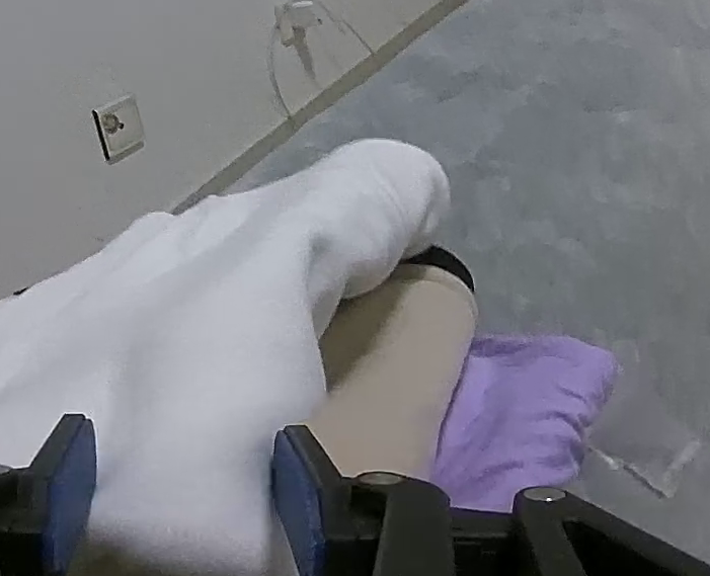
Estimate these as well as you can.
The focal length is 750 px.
So how far away from us is the spot at column 436, row 402 in this picture?

About 24.0 centimetres.

Give an estimate of the distance between the spot at column 308, row 106 and the spot at column 656, row 359.

About 138.6 centimetres.

Depth estimate for the spot at column 31, row 40, please.

About 101.5 centimetres.

How far is the spot at column 656, row 359 from me, looking through this camera?

About 30.4 centimetres.

what depth is the spot at column 19, row 278 at

About 107.2 centimetres.

How far does the spot at column 308, row 106 lie from the point of view of this shot?

About 160.5 centimetres.

How far is the spot at column 451, row 352 located from the spot at column 436, row 402?

About 2.4 centimetres.

The spot at column 451, row 352 — depth?

About 25.8 centimetres.

